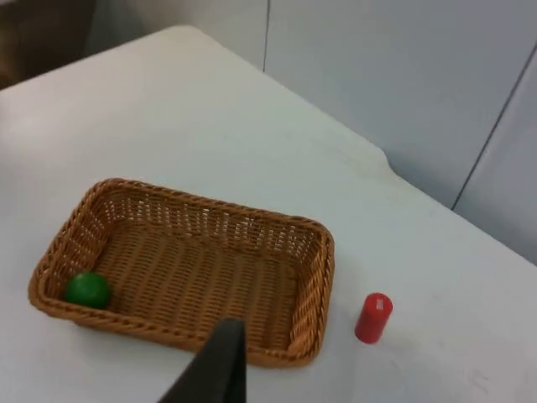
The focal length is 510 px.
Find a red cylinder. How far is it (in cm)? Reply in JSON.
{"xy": [377, 308], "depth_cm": 53.1}
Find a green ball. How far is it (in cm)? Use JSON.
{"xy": [88, 290], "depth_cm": 53.4}
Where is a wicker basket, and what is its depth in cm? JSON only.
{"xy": [187, 260], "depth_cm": 62.4}
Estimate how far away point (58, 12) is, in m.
1.129
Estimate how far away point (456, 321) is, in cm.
60.1
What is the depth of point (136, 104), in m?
0.840
